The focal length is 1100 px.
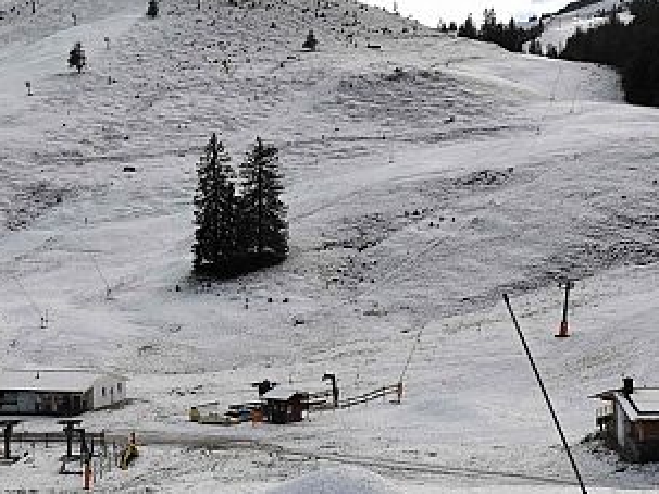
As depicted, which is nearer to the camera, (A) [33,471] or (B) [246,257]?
(A) [33,471]

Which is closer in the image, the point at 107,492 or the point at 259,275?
the point at 107,492

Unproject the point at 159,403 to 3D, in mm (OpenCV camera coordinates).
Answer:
(-8673, 8022, 55554)

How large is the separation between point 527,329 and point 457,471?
76.8ft

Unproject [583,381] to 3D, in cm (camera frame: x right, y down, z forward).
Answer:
(1229, 660, 5534)

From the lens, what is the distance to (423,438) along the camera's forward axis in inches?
1876

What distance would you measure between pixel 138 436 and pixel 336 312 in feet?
84.7

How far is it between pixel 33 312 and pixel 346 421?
27636 mm

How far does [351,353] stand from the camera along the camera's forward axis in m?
64.6

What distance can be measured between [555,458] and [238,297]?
34.4 metres

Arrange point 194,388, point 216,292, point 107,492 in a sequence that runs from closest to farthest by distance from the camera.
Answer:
point 107,492 → point 194,388 → point 216,292

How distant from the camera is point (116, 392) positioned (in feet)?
185

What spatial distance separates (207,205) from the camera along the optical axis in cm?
7896

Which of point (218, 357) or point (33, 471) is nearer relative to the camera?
point (33, 471)

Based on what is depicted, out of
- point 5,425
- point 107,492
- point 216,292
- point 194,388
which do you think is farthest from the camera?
point 216,292

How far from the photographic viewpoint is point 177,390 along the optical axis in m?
58.3

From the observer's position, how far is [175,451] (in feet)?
148

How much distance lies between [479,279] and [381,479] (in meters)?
43.8

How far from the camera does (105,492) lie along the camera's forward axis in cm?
3806

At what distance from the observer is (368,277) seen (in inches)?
3060

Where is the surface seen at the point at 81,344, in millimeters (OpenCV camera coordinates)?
(-14969, 5933, 65197)

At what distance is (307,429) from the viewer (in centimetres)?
5038

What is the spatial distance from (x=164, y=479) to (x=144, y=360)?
25.2 meters
